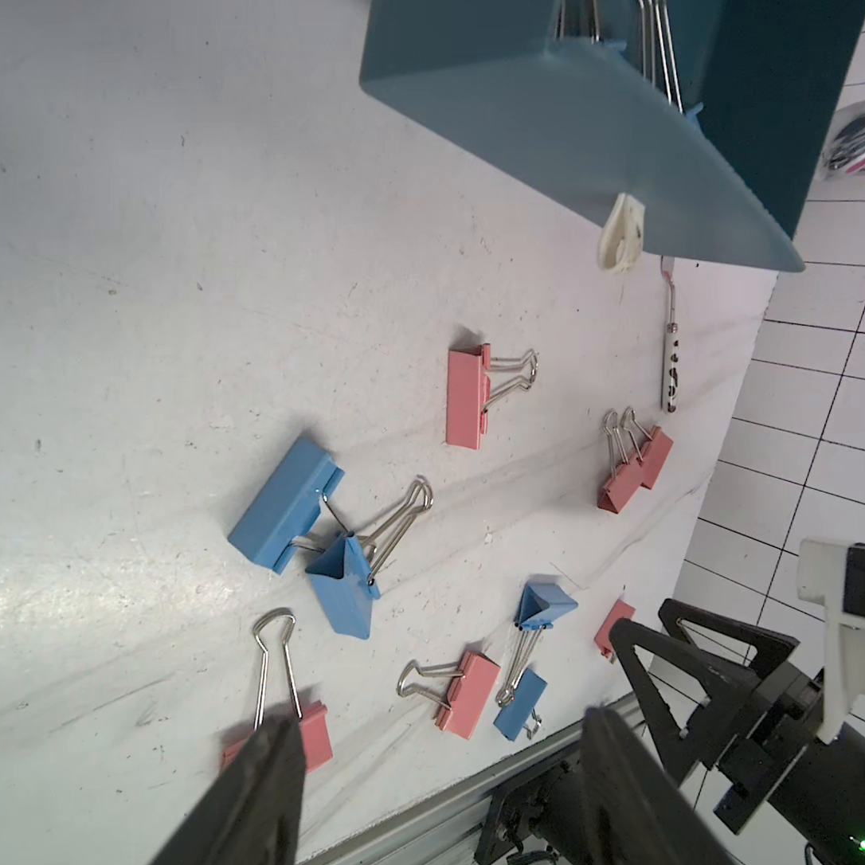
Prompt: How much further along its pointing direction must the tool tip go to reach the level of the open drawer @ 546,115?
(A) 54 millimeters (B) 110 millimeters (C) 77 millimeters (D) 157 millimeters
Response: C

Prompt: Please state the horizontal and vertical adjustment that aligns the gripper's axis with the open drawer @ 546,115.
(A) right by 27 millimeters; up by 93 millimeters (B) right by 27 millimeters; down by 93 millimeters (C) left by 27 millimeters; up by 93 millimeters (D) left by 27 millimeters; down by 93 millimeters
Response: A

